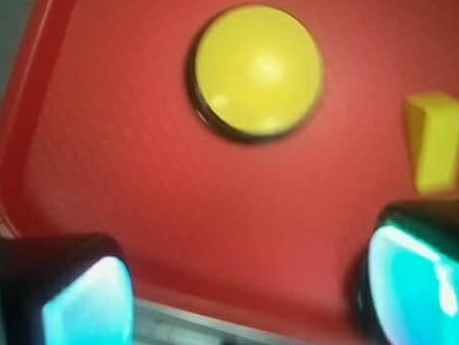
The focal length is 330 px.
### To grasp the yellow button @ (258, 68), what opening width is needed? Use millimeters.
I'd put it at 75 mm.

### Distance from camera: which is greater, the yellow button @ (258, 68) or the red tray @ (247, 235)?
The red tray is the more distant one.

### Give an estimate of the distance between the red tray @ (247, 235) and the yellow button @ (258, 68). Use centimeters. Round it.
About 11 cm.

